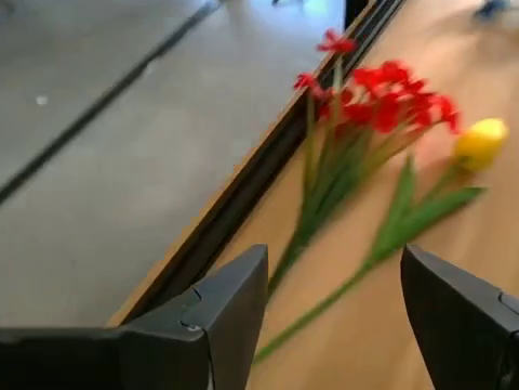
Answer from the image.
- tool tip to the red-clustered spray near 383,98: 22.3 centimeters
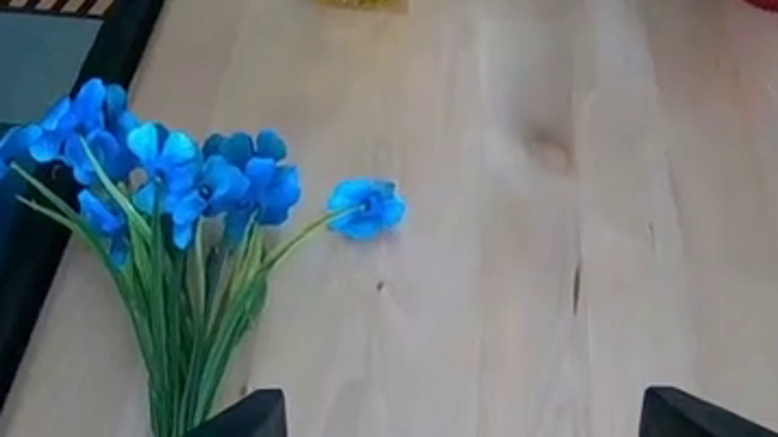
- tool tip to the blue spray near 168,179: 22.3 centimeters
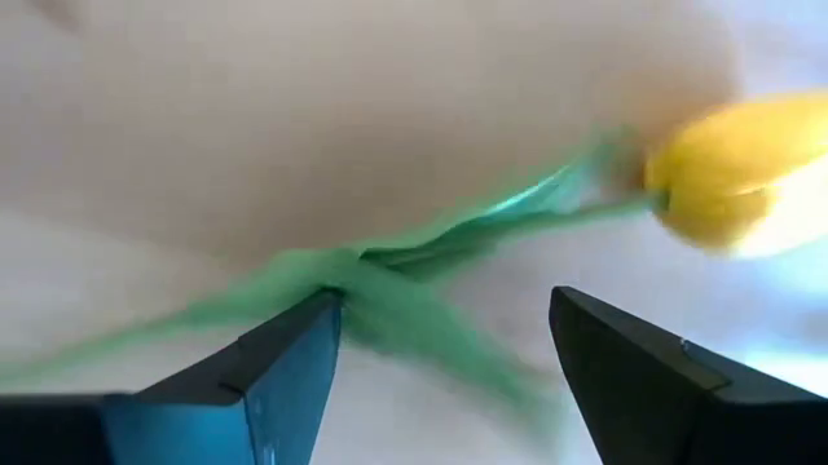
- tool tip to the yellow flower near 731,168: 8.1 centimeters
